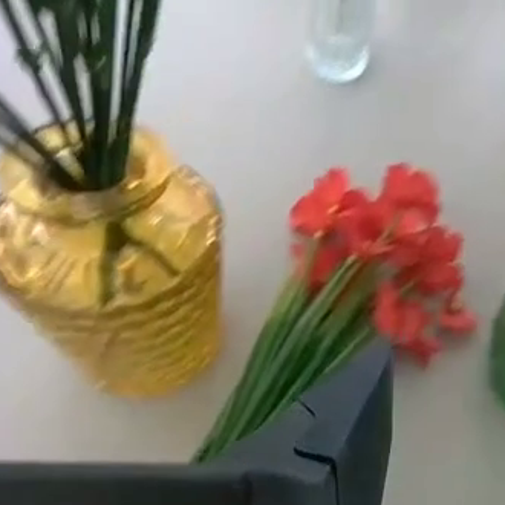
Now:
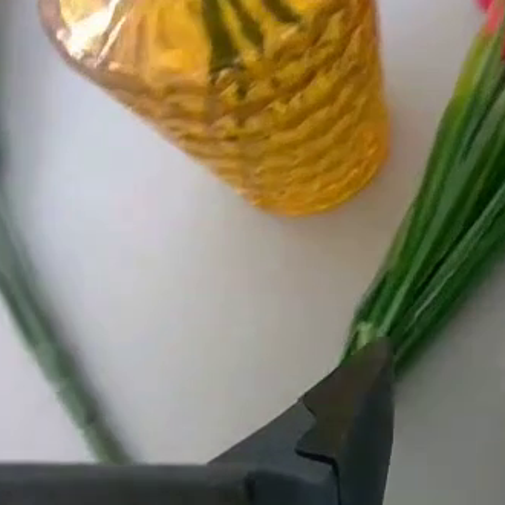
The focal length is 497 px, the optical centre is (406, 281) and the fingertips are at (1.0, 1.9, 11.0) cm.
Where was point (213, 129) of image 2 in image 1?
[94, 339]
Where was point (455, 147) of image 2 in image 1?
[269, 350]
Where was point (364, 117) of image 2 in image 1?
[207, 328]
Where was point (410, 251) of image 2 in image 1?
[234, 418]
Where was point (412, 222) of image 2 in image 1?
[232, 404]
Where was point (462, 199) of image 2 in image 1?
[273, 384]
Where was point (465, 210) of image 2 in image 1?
[275, 392]
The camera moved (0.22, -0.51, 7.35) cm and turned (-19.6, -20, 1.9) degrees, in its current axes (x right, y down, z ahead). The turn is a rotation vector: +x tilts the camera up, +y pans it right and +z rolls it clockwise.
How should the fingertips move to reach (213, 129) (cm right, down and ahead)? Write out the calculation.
In image 1: (94, 339)
Lens distortion: small
With the camera's turn undone = (94, 339) rotated by (19.6, 20, -1.9) degrees = (297, 175)
Shift in x = 297 - 213 = 84 px
Pixels from centre = 297 - 406 = -109 px
Depth = (focal length * move right - pixels from centre * move ahead) / shift = (497 * 0.22 - (-109) * 7.35) / 84 = (109.34 - (-801.15)) / 84 = 910.49 / 84 = 10.8 cm
Right of the camera = (x - centre x) * depth / focal length = (213 - 406) * 10.8 / 497 = -4.2 cm
Down from the camera = (y - centre y) * depth / focal length = (129 - 281) * 10.8 / 497 = -3.3 cm
Offset = (right, down, depth) - fingertips = (-4.2, -3.3, 10.8) - (1.0, 1.9, 11.0) = (-5.2, -5.2, -0.2) cm
Between the fingers? no
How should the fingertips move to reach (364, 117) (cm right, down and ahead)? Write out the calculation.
In image 1: (207, 328)
Lens distortion: small
With the camera's turn undone = (207, 328) rotated by (19.6, 20, -1.9) degrees = (388, 160)
Shift in y = 160 - 117 = 43 px
Pixels from centre = 160 - 281 = -121 px
Depth = (focal length * move down - pixels from centre * move ahead) / shift = (497 * (-0.51) - (-121) * 7.35) / 43 = (-253.47 - (-889.35)) / 43 = 635.88 / 43 = 14.8 cm
Right of the camera = (x - centre x) * depth / focal length = (364 - 406) * 14.8 / 497 = -1.3 cm
Down from the camera = (y - centre y) * depth / focal length = (117 - 281) * 14.8 / 497 = -4.9 cm
Offset = (right, down, depth) - fingertips = (-1.3, -4.9, 14.8) - (1.0, 1.9, 11.0) = (-2.3, -6.8, 3.8) cm
Between the fingers? no
